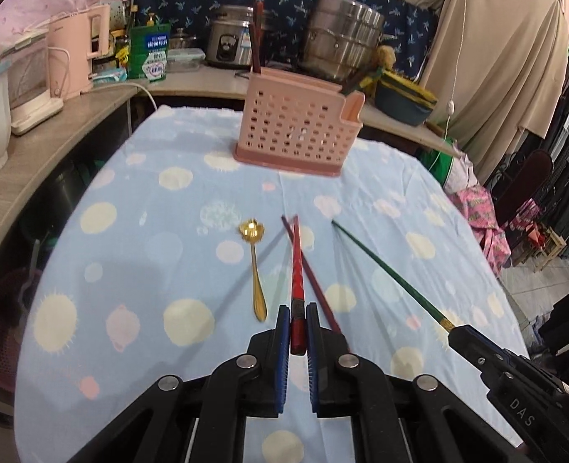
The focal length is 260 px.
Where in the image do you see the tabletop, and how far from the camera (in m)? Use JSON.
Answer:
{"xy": [131, 241], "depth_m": 0.245}

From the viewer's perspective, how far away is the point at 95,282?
0.202m

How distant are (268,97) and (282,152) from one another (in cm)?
9.5

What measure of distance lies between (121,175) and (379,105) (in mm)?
862

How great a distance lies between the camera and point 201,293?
0.229 meters

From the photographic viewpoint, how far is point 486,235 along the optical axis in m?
0.788

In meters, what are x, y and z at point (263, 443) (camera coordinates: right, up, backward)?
(-0.019, -0.164, -0.148)

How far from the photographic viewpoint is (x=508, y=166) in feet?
2.959

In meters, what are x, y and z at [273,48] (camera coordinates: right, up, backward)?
(-0.063, 0.876, -0.992)

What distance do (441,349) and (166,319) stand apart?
0.298 meters

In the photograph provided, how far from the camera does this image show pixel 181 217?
284 millimetres

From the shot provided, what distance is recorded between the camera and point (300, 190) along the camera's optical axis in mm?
374

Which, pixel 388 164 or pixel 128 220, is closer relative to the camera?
pixel 128 220

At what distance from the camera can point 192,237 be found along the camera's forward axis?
0.885 ft

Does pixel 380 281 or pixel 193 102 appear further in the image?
pixel 193 102

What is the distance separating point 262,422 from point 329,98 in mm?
385

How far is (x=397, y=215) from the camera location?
391 millimetres

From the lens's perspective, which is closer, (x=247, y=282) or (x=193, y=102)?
(x=247, y=282)
